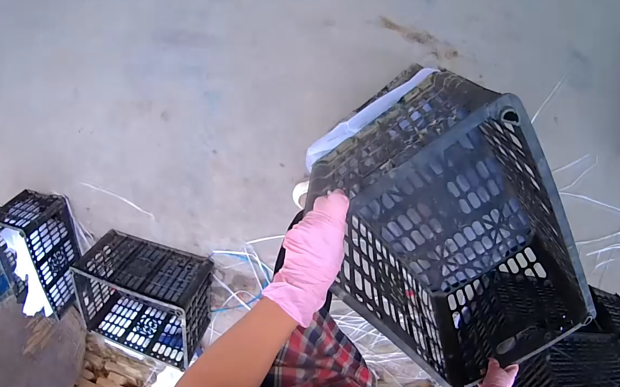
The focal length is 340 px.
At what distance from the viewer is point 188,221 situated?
1189mm

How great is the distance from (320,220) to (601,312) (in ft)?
4.202

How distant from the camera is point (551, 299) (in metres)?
0.538

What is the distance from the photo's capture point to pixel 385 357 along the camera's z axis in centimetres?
135.1

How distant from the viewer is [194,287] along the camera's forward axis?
42.89 inches

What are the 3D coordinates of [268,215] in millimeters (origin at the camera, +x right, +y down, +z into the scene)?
(-136, 73, 1108)

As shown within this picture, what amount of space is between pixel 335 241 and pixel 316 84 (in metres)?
0.647

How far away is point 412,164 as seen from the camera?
2.108 feet

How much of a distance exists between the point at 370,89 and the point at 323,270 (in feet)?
2.168

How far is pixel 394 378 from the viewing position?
1.360 meters

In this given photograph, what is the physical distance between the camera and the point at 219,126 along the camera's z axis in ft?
3.335

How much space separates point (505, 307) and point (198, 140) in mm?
996

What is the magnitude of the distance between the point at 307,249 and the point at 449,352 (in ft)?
1.630

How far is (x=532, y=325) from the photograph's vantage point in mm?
530

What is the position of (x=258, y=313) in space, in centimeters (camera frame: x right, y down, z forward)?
(-5.7, 12.9, 34.5)

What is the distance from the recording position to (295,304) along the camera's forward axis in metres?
0.350

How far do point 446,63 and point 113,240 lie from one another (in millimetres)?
1317

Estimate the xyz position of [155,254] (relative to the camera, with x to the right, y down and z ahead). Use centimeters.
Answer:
(-59.6, 22.0, 117.3)
